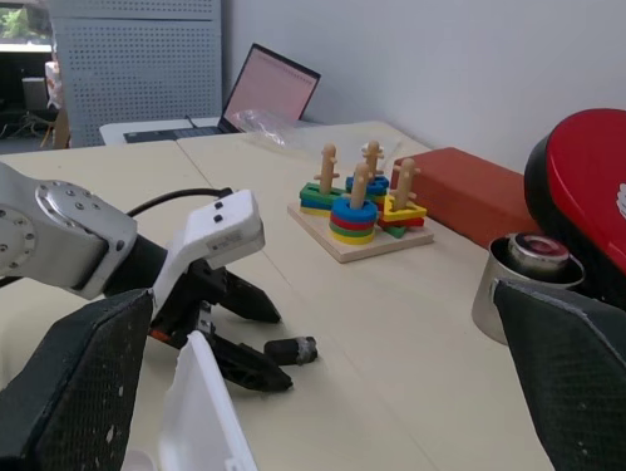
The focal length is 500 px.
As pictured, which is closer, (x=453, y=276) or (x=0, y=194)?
(x=0, y=194)

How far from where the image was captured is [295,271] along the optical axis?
482 millimetres

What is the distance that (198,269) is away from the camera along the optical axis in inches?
12.43

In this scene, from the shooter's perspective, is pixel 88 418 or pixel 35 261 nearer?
pixel 88 418

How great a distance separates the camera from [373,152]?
56.0cm

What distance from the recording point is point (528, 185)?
473 millimetres

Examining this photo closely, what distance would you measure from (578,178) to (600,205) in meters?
0.03

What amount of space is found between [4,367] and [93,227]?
132mm

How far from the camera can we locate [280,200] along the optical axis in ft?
2.04

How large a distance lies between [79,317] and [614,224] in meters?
0.45

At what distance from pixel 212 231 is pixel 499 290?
0.23 metres

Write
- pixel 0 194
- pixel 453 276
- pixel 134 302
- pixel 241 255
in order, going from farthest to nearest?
pixel 453 276 → pixel 241 255 → pixel 0 194 → pixel 134 302

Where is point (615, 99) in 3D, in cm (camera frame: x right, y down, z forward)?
(35.3, -15.8, 59.9)

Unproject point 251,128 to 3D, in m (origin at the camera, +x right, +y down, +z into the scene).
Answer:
(-0.104, -0.178, 0.825)

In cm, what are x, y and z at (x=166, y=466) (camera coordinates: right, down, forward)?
(-8.2, 13.0, 26.5)

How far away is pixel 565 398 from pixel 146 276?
28.3 centimetres

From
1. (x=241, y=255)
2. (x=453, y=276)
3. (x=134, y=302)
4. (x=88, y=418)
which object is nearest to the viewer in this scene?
(x=88, y=418)

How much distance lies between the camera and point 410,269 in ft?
1.67

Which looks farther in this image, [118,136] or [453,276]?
[118,136]

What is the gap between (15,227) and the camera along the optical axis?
10.35 inches

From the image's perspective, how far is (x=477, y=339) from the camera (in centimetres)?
42.7

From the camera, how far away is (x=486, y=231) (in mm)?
557

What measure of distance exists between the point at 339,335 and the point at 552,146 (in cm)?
26.1
